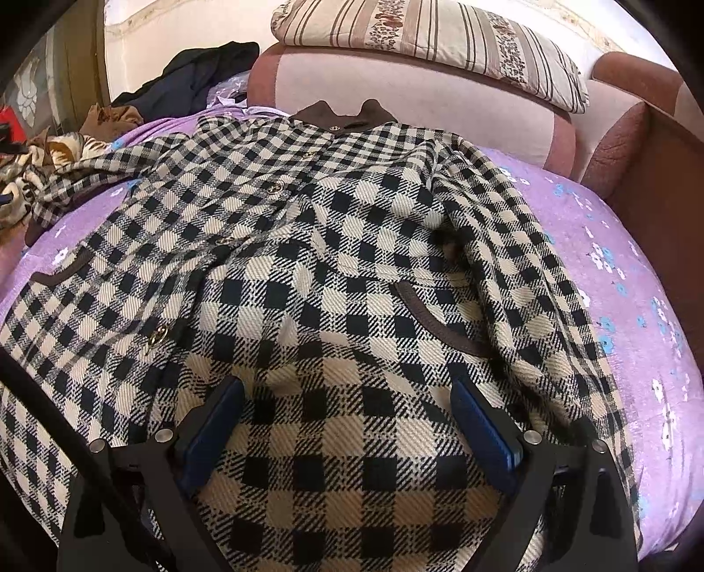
Distance, the spot at pixel (x=238, y=264) to the spot at pixel (x=187, y=130) in centimeters? Format: JSON
Answer: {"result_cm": 49.8}
is there a brown collar here
Format: JSON
Answer: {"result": true}
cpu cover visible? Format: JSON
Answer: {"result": false}
Find the black-and-cream checked coat and give the pixel. Format: JSON
Answer: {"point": [335, 246]}
